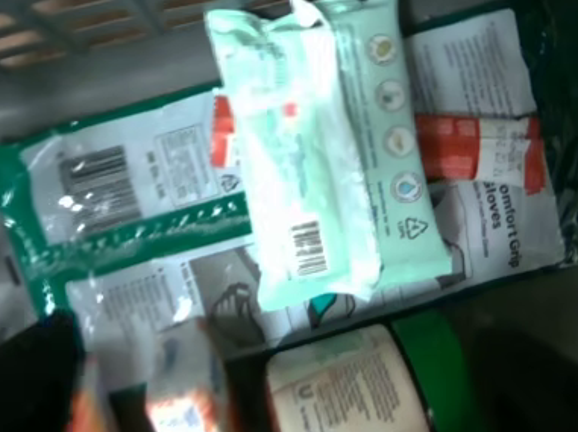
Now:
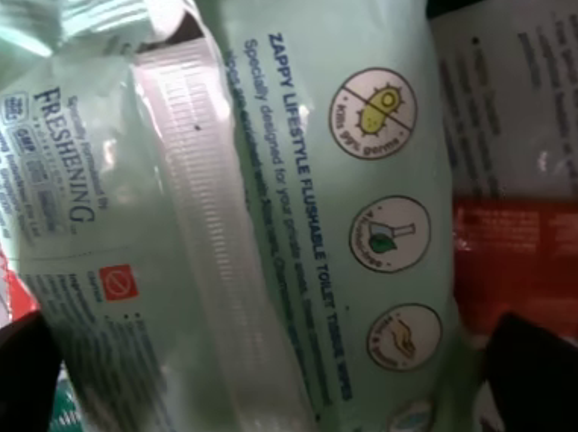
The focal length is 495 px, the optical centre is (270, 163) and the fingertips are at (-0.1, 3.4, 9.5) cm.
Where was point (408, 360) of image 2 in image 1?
[400, 151]
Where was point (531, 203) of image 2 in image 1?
[449, 116]
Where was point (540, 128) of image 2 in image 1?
[454, 86]
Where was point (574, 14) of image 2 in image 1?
[467, 38]
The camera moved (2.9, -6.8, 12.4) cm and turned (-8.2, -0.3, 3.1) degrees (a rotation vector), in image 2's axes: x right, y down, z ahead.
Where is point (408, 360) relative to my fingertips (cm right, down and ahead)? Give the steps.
In image 1: (400, 151)
Lens distortion: small
Corrected for the turn = (400, 151) rotated by (8.2, 0.3, -3.1) degrees = (402, 72)
Disparity in y = 72 - 360 = -288 px
Pixels from centre = 72 - 163 = -91 px
Depth = (focal length · move down - pixels from centre · move ahead) / disparity = (495 · (-6.8) - (-91) · 12.4) / (-288) = (-3366 - (-1128.4)) / (-288) = -2237.6 / (-288) = 7.8 cm
Right of the camera = (x - centre x) · depth / focal length = (408 - 270) · 7.8 / 495 = 2.2 cm
Down from the camera = (y - centre y) · depth / focal length = (360 - 163) · 7.8 / 495 = 3.1 cm
Offset = (right, down, depth) - fingertips = (2.2, 3.1, 7.8) - (-0.1, 3.4, 9.5) = (2.3, -0.3, -1.7) cm
Between the fingers? maybe
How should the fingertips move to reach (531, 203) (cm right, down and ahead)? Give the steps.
In image 1: (449, 116)
Lens distortion: small
Corrected for the turn = (449, 116) rotated by (8.2, 0.3, -3.1) degrees = (452, 33)
Disparity in y = 33 - 203 = -170 px
Pixels from centre = 33 - 163 = -130 px
Depth = (focal length · move down - pixels from centre · move ahead) / disparity = (495 · (-6.8) - (-130) · 12.4) / (-170) = (-3366 - (-1612)) / (-170) = -1754 / (-170) = 10.3 cm
Right of the camera = (x - centre x) · depth / focal length = (531 - 270) · 10.3 / 495 = 5.4 cm
Down from the camera = (y - centre y) · depth / focal length = (203 - 163) · 10.3 / 495 = 0.8 cm
Offset = (right, down, depth) - fingertips = (5.4, 0.8, 10.3) - (-0.1, 3.4, 9.5) = (5.5, -2.6, 0.8) cm
Between the fingers? no
